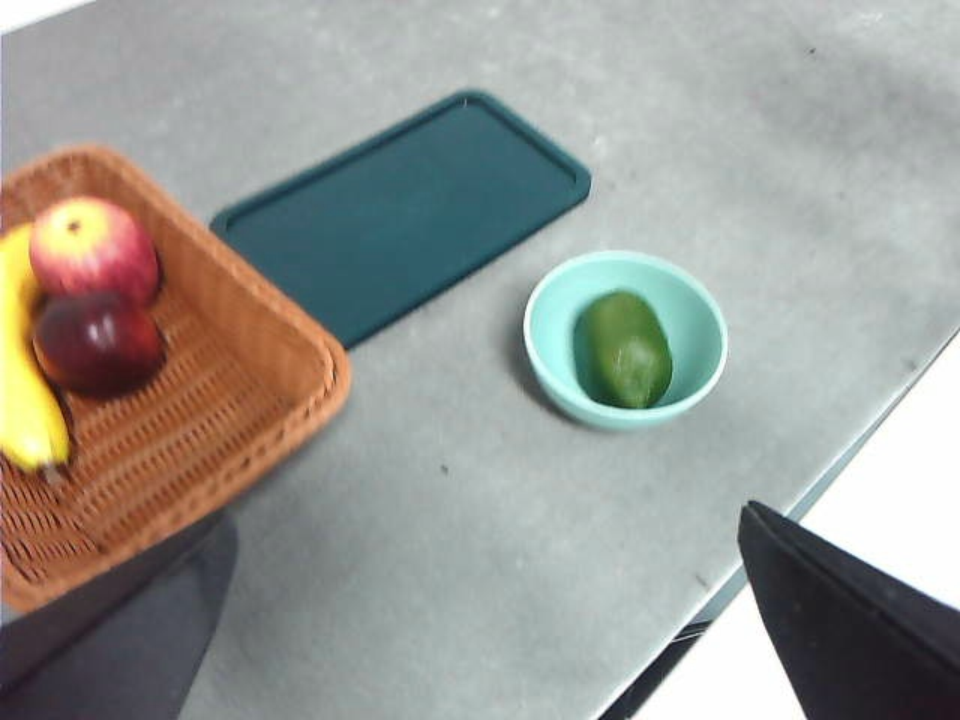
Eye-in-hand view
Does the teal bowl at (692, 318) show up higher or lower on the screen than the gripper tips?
higher

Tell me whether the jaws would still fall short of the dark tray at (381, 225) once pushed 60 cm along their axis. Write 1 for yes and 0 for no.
0

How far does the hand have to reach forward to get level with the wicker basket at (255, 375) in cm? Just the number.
29.5

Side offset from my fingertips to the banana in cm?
left: 24.8

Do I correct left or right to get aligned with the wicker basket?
left

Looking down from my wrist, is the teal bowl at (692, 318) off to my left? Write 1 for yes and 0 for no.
0

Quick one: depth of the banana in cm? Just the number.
37.0

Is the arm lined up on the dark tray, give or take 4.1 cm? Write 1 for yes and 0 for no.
0

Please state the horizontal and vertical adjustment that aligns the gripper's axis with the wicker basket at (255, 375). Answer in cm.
left: 15.0, then down: 8.9

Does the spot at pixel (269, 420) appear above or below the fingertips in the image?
above

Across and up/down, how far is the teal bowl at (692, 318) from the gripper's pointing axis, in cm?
right: 12.5, then down: 5.5

